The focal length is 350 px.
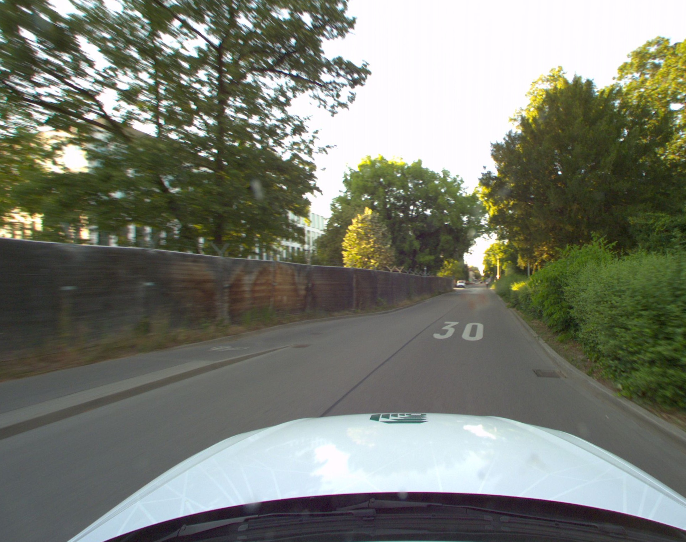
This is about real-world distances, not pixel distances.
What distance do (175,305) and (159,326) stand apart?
0.83 m

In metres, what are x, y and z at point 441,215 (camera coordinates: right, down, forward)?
(11.40, -6.26, 38.34)

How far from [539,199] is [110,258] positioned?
1550 cm

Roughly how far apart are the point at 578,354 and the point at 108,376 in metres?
8.43

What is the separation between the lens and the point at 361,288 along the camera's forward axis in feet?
57.8

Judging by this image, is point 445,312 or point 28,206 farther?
point 445,312

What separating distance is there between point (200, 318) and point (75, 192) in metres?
4.44

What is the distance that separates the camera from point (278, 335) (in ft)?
36.8

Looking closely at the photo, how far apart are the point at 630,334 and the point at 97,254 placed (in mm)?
9818

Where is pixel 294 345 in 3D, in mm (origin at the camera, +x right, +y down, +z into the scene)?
(-1218, 1962, 9402)

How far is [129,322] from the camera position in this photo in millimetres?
8517

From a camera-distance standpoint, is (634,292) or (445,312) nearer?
(634,292)

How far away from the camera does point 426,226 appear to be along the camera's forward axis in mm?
40869

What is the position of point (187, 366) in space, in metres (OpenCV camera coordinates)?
(-2.76, 1.73, 6.75)

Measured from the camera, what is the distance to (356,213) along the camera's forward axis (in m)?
28.9

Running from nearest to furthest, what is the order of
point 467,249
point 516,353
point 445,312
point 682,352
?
point 682,352
point 516,353
point 445,312
point 467,249

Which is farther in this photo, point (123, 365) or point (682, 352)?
point (123, 365)

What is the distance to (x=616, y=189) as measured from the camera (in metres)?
12.0

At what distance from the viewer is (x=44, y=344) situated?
7188 mm

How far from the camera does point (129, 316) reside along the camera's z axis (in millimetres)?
8569

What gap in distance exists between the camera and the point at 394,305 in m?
20.9

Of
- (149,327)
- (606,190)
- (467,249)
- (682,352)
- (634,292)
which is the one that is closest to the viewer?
(682,352)

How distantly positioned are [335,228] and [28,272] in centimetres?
2372
